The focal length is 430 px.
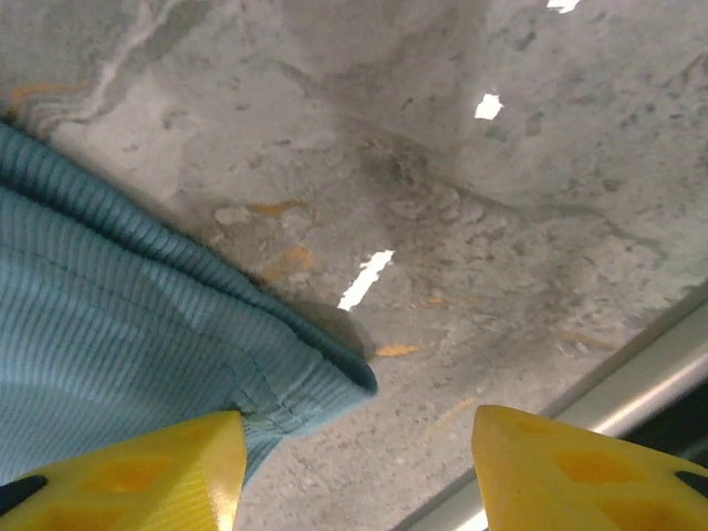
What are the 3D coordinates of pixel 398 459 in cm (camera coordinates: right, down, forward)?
(1.2, 5.3, 11.9)

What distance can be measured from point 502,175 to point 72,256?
0.249 feet

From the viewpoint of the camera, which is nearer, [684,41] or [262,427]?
[684,41]

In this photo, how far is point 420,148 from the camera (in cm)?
7.0

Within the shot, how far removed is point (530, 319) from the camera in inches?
3.57

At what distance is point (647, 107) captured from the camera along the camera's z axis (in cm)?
6.7

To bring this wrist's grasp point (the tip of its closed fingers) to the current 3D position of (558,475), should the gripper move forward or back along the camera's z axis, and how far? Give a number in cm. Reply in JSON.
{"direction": "back", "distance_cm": 3.0}

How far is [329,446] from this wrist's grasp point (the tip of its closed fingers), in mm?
26

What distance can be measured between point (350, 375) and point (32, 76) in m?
0.076

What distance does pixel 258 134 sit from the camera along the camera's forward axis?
0.224ft

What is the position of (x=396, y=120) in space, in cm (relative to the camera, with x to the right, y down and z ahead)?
(0.6, -2.3, 6.7)

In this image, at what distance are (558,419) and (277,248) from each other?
0.279 ft

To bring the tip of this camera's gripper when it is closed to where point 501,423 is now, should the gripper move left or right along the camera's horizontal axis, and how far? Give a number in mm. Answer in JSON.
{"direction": "right", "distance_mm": 26}

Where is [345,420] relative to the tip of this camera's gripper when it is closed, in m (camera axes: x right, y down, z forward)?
(-0.004, 0.004, 0.016)

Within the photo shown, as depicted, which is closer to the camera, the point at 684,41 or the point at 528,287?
the point at 684,41

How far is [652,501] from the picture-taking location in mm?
58

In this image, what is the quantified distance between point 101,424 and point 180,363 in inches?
1.13

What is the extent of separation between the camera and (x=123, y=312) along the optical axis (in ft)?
0.264

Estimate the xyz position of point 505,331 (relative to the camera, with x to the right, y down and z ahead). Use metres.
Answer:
(0.032, 0.014, 0.092)

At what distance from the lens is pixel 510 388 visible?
0.338ft

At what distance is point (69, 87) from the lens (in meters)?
0.064

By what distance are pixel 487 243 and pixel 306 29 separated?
0.155ft

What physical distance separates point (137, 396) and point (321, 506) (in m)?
0.071

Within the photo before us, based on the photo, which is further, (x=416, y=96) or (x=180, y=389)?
(x=180, y=389)

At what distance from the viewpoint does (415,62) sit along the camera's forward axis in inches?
2.47
